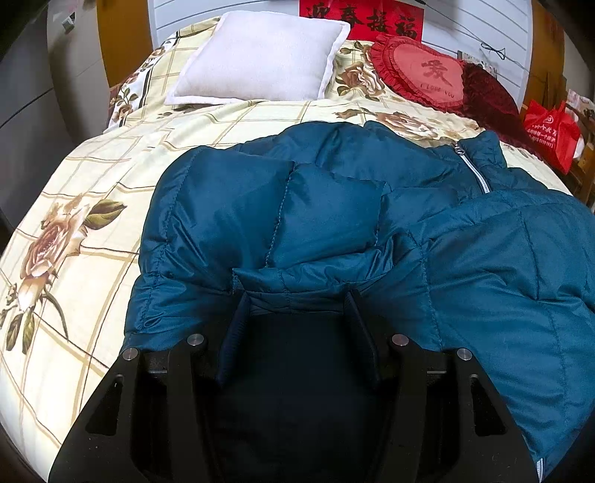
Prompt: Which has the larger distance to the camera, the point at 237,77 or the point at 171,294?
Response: point at 237,77

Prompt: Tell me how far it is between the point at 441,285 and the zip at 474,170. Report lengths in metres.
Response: 0.124

